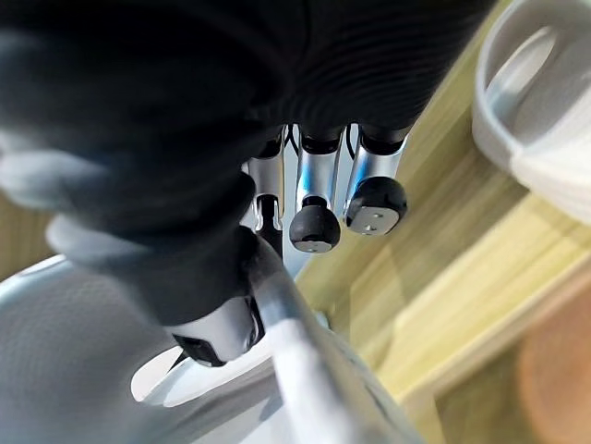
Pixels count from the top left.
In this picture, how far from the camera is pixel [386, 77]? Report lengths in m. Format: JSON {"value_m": 0.061}
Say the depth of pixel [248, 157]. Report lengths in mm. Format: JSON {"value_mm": 60}
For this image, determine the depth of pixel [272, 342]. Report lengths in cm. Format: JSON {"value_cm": 6.8}
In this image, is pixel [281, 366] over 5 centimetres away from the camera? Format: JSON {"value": true}
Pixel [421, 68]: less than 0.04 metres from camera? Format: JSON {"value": false}
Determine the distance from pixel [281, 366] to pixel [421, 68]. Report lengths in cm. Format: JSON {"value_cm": 7.4}
